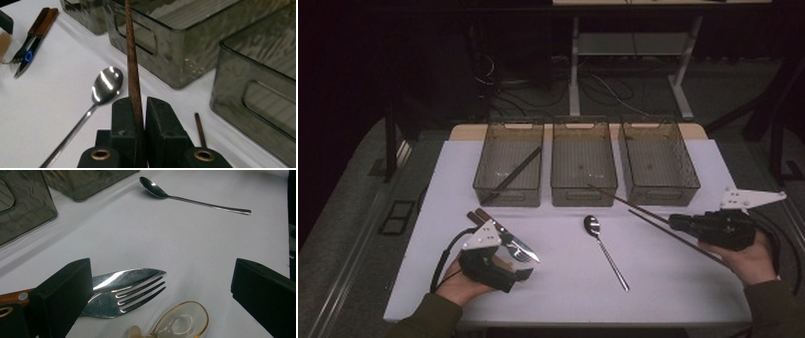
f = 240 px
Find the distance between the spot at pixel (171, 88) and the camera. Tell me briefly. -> Looks like 28.3 centimeters.
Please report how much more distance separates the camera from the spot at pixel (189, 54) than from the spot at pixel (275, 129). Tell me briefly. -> 5.8 centimeters behind.
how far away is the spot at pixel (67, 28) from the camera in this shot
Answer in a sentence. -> It's 41.7 centimeters away.
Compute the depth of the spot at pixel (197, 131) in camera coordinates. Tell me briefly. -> 23.6 centimeters from the camera.
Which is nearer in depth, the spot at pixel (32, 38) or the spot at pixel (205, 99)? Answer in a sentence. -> The spot at pixel (205, 99) is in front.
